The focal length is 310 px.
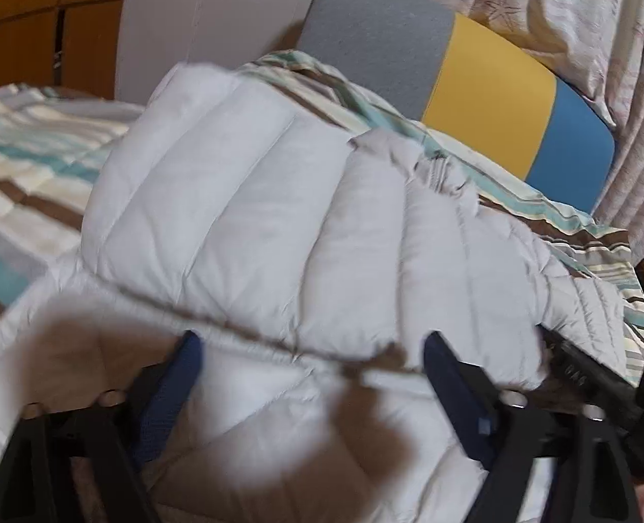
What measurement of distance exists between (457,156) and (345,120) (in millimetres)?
358

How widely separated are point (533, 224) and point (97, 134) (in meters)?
0.98

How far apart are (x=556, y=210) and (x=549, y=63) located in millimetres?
491

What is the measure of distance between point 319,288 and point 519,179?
0.93 metres

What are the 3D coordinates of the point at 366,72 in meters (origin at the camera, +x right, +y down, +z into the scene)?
(0.118, -0.488, 0.703)

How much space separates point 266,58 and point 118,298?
771mm

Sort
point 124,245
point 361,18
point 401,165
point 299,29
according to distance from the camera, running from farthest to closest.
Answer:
1. point 299,29
2. point 361,18
3. point 401,165
4. point 124,245

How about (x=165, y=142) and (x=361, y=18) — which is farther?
(x=361, y=18)

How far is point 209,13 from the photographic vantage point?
881 mm

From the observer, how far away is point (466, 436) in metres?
0.07

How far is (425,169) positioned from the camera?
0.967 feet

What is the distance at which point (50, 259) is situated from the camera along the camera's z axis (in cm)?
15.1

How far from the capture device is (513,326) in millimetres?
190

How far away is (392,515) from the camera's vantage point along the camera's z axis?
0.09 m

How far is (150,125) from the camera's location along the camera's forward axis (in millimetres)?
148

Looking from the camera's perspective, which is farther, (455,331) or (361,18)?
(361,18)

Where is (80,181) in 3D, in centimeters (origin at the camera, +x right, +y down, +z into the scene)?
(-20.8, -6.8, 20.6)

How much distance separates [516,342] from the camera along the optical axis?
0.18m

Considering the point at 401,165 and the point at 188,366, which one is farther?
the point at 401,165

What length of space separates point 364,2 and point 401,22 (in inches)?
4.46

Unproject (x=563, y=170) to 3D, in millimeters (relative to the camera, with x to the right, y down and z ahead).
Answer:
(791, -286, 768)

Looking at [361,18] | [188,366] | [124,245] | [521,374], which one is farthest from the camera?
[361,18]

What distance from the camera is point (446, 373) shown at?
0.305ft
